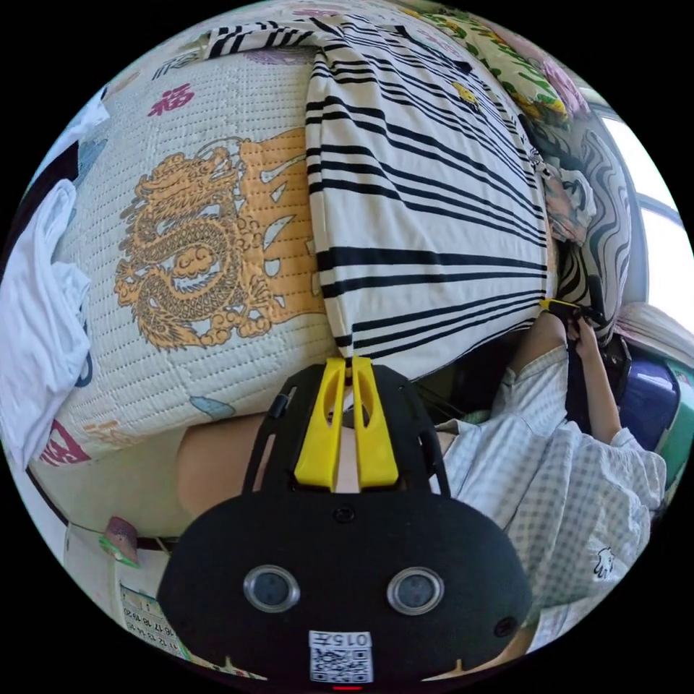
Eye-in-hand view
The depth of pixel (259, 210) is 11.3 cm.
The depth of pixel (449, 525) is 4.0 cm.
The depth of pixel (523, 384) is 35.0 cm.
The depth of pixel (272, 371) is 14.4 cm.
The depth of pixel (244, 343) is 12.8 cm.
